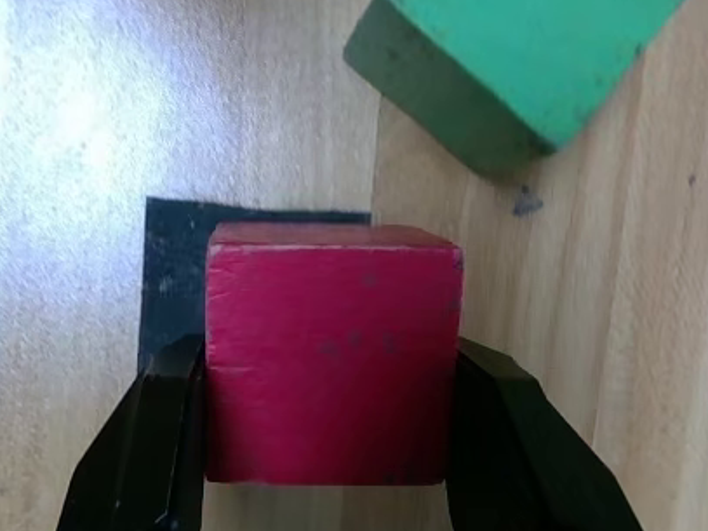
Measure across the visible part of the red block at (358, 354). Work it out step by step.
Actual size ≈ 4.0 cm
Edges: (206, 354), (456, 354)
Size in pixels = 456 - 206 = 250 px
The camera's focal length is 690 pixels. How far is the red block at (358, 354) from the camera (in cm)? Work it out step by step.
Depth = focal length * actual size / size in pixels = 690 * 4.0 / 250 = 11.0 cm
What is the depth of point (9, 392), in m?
0.155
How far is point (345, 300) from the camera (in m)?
0.109
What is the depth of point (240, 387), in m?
0.112
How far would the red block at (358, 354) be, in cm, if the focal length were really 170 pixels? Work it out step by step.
Depth = focal length * actual size / size in pixels = 170 * 4.0 / 250 = 2.7 cm
